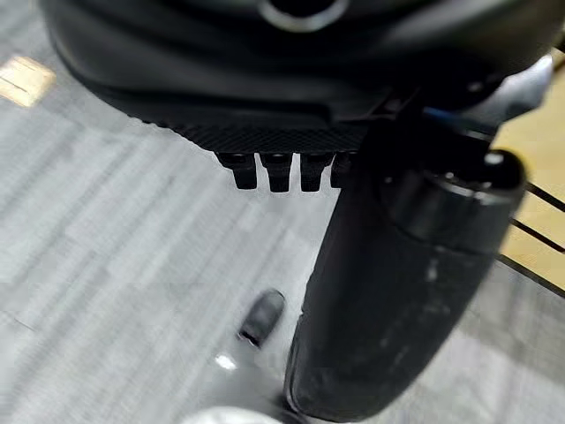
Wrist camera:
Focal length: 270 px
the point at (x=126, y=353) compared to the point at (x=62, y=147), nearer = point at (x=126, y=353)
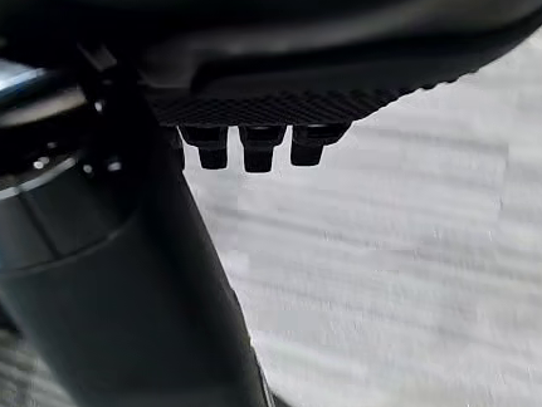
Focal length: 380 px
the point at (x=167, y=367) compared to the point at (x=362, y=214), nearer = point at (x=167, y=367)
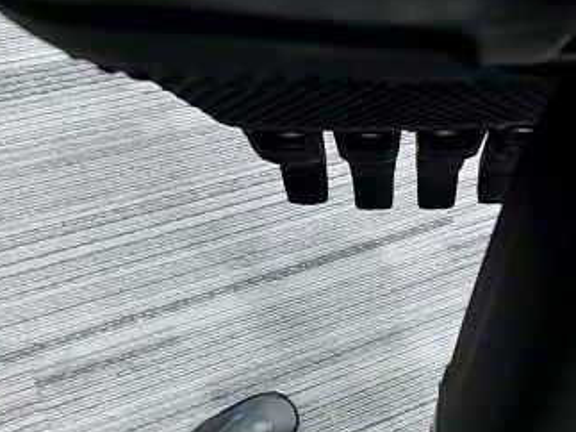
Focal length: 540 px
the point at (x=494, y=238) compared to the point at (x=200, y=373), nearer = point at (x=494, y=238)
